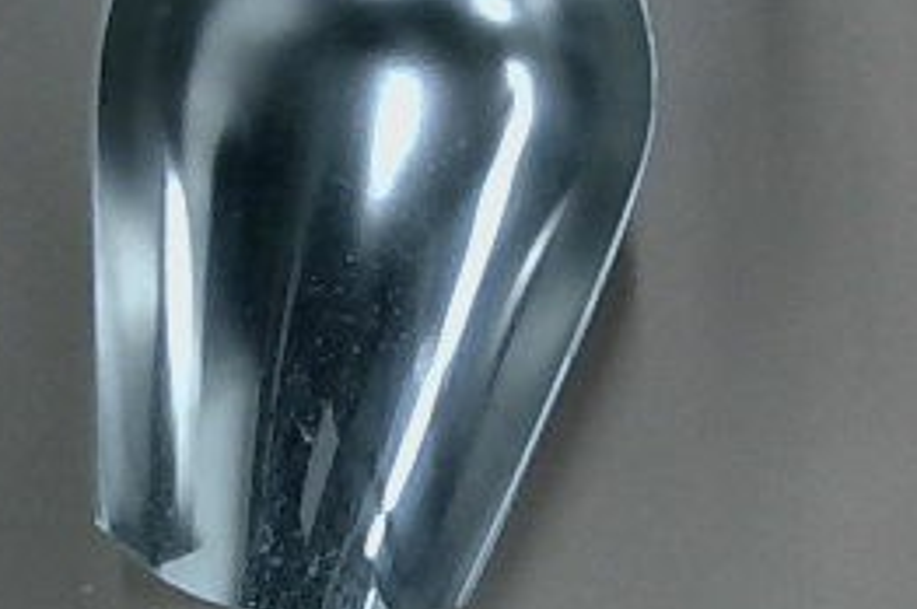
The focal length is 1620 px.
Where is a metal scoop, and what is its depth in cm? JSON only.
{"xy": [372, 218], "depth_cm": 29.0}
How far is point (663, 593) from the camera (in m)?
0.318
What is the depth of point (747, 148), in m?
0.323
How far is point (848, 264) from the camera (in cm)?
32.3
